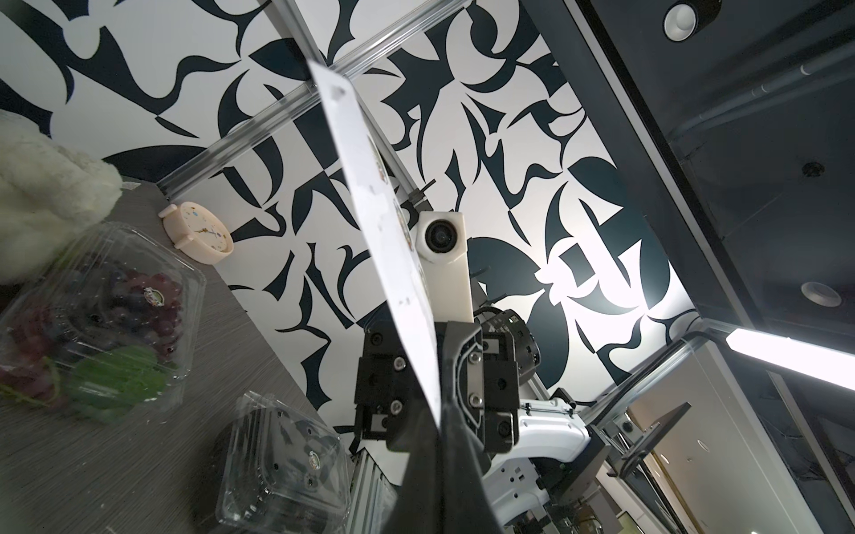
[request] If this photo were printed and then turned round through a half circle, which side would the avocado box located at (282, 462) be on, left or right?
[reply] right
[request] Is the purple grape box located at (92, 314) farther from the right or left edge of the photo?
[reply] right
